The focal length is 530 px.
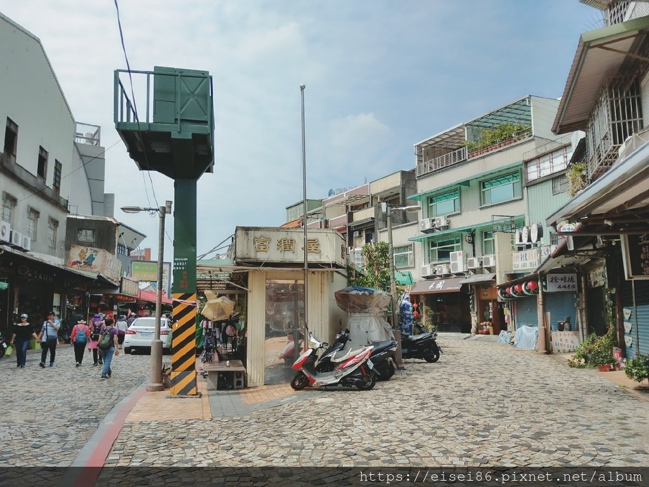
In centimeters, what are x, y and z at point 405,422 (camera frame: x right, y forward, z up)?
(112, 726, -246)

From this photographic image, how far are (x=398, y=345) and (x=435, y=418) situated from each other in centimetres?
635

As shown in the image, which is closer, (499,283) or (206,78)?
(206,78)

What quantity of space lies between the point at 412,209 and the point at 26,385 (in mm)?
11032

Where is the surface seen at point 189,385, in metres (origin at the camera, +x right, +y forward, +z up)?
(-2.64, 10.32, -2.79)

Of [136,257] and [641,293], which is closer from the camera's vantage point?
[641,293]

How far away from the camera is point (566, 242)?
1300 cm

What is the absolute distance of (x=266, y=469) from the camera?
5383 millimetres

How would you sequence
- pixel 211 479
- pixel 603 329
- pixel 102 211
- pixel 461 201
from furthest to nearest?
pixel 102 211 → pixel 461 201 → pixel 603 329 → pixel 211 479

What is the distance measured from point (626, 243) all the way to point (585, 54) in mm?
4669

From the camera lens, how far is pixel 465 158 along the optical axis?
1275 inches

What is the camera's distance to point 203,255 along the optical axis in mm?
12422

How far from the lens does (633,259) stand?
9625 mm

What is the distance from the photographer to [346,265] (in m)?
13.4

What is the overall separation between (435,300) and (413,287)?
1797mm

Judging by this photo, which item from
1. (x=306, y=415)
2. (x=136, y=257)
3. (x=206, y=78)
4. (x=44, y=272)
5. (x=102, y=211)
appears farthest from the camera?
(x=136, y=257)

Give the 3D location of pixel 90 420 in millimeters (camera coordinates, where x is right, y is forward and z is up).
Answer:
(-3638, 8172, -2752)

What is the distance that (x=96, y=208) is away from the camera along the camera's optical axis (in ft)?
133

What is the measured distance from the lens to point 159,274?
12.3 m

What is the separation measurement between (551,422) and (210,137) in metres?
7.81

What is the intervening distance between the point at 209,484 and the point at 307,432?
83.6 inches

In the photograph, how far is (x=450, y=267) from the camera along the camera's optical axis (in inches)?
1264
